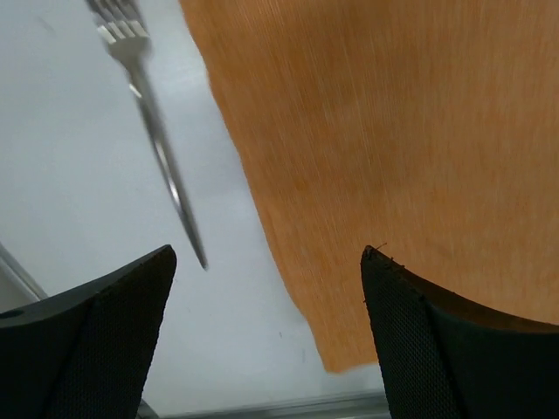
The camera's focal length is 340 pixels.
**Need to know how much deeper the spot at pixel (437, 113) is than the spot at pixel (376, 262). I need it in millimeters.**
77 mm

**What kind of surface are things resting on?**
They are resting on a smooth white surface that looks like a tabletop.

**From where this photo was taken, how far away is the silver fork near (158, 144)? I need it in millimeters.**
235 mm

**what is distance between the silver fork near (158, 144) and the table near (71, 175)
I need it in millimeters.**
76 mm

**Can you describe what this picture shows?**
A metal fork lies on a white surface beside a large orange-brown cloth or mat, with two dark gripper fingers at the bottom of the view.

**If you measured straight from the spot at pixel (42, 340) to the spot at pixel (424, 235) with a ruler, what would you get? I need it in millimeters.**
235 mm

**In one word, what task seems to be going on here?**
Tablesetting

